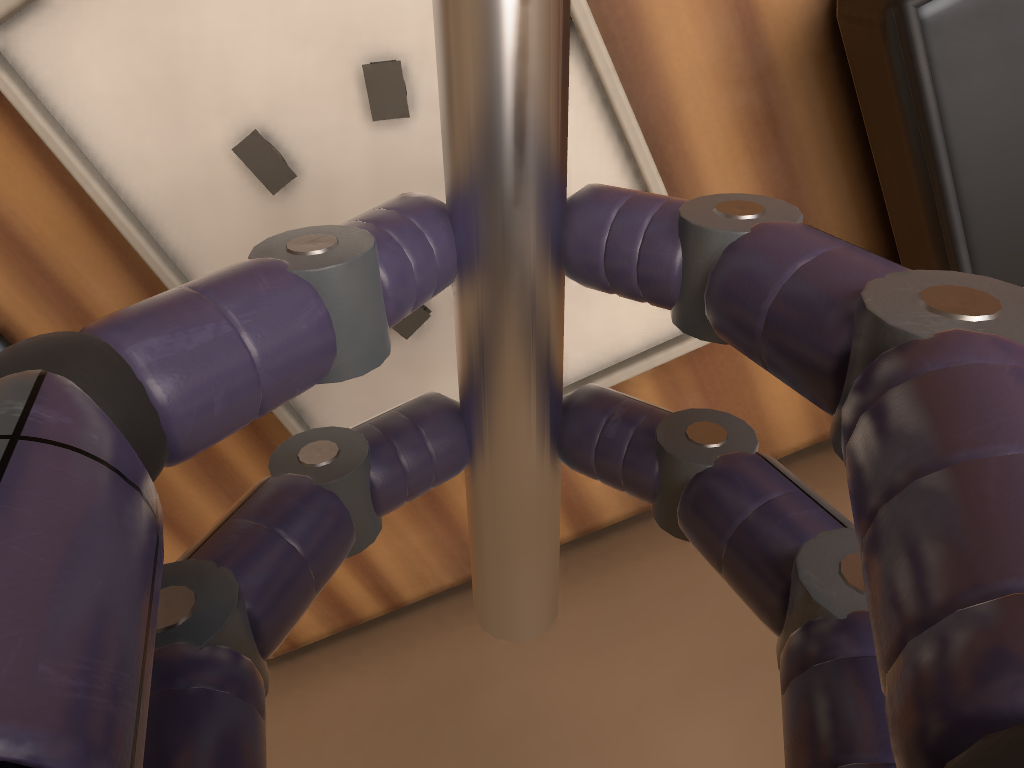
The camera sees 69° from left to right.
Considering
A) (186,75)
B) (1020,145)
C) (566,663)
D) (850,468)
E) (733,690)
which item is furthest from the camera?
(566,663)

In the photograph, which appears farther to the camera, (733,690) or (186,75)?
(733,690)

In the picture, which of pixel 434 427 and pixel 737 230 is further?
pixel 434 427

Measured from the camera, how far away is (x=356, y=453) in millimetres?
142

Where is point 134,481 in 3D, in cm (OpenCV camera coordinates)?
(-3.8, 1.0, 7.4)

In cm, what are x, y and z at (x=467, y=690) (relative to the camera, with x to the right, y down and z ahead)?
(-2.0, 13.9, 33.6)

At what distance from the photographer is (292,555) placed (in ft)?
0.406

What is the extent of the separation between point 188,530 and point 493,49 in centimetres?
31.8

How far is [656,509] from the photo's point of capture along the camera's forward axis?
0.148 m

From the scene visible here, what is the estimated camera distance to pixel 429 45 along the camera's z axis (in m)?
0.242

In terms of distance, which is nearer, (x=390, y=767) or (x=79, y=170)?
(x=79, y=170)

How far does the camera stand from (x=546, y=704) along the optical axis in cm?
31.0

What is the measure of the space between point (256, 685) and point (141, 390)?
47mm

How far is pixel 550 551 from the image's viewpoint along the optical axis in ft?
0.559

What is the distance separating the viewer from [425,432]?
0.496ft

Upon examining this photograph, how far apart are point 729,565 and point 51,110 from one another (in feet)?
0.855

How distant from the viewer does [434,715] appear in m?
0.334

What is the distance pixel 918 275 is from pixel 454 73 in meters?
0.073

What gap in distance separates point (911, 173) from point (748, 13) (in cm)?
7.5

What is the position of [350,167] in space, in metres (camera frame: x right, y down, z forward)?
(-0.057, -0.077, 0.262)

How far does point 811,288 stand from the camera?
0.097m

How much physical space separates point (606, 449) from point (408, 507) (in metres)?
0.223

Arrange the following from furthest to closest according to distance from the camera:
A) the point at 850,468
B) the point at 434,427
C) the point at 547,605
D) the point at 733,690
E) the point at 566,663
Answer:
the point at 566,663 > the point at 733,690 > the point at 547,605 > the point at 434,427 > the point at 850,468
